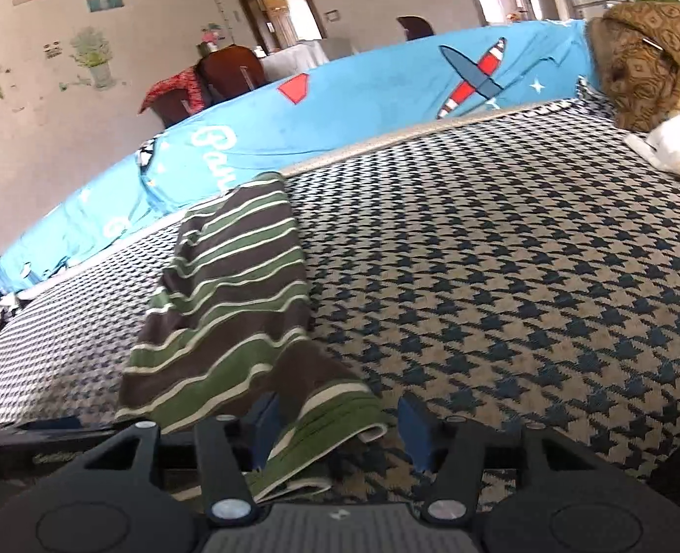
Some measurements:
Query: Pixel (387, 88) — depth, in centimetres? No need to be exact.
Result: Roughly 56cm from the viewpoint.
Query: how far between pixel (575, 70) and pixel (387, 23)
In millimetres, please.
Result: 3629mm or so.
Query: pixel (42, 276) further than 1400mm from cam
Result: No.
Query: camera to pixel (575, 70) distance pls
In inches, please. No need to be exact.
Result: The depth is 19in.
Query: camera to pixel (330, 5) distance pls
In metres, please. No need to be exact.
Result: Estimated at 3.28m.
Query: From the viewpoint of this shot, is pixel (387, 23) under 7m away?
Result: Yes.
